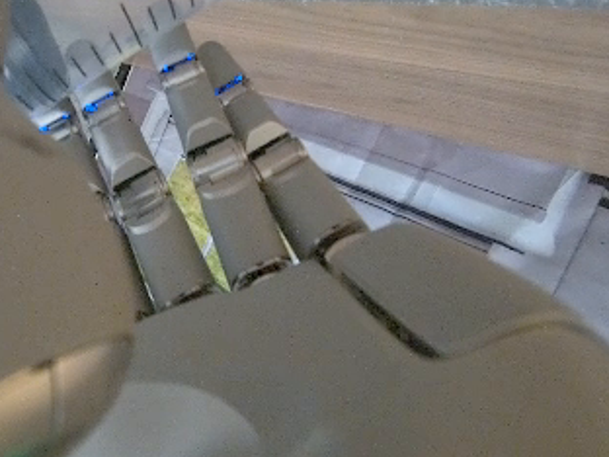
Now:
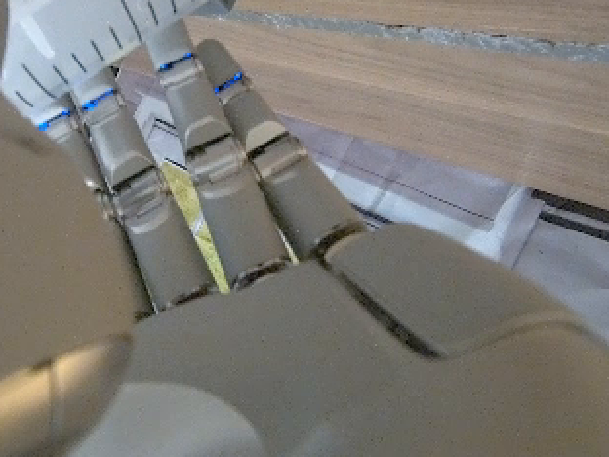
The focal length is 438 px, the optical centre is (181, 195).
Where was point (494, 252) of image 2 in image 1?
[546, 245]
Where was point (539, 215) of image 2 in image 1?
[599, 203]
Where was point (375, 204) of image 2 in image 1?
[410, 195]
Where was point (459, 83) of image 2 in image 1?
[516, 52]
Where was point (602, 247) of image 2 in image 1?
out of view
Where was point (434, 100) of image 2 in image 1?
[482, 76]
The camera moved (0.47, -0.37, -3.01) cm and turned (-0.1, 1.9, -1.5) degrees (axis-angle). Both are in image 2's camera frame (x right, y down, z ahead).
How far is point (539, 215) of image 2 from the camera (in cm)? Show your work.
Match in image 1: (599, 203)
Lens distortion: small
With the camera's turn undone = (599, 203) rotated by (0.1, -1.9, 1.5) degrees = (572, 212)
Disparity in x = 572 - 539 = 33 px
Pixels from centre = 572 - 181 = 391 px
Depth = (focal length * move right - pixels from centre * move ahead) / disparity = (438 * 0.47 - 391 * (-3.01)) / 33 = (205.86 - (-1176.91)) / 33 = 1382.77 / 33 = 41.9 cm
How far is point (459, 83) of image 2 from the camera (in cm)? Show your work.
Match in image 1: (516, 52)
Lens distortion: small, but non-square pixels can throw off triangulation
Depth by eye ≈ 30.7 cm
